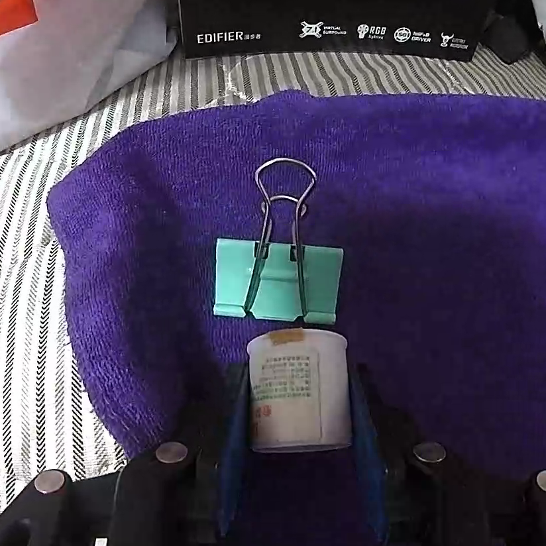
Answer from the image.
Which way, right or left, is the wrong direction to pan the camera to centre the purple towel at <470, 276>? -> left
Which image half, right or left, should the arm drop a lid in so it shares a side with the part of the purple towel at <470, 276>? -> right
